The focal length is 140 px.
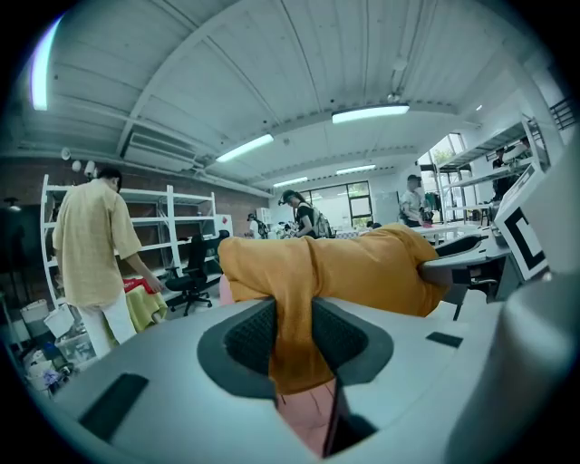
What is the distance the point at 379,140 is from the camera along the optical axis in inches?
105.94

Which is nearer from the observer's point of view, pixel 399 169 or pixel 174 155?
pixel 174 155

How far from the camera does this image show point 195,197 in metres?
2.30

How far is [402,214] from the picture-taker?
210.3 centimetres

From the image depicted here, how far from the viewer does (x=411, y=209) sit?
6.414 feet

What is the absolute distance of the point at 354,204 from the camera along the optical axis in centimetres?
471.6

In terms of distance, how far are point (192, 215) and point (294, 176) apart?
3.23 meters

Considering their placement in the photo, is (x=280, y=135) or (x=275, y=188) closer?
(x=280, y=135)

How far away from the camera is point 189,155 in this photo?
2035 mm

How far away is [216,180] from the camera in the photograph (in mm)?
3144

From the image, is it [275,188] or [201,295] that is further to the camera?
[275,188]

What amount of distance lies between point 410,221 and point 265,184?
4.31 m

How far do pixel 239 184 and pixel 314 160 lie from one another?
232.4 centimetres

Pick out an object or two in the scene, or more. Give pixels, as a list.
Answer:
- white ribbed ceiling [272,72]

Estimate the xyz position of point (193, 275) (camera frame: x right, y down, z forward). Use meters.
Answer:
(-1.419, 0.629, 1.653)

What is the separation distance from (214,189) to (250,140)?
2.07 metres

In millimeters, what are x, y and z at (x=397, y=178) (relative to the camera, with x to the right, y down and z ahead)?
(3881, -1943, 4227)

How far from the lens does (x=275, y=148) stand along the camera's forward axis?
289.2cm
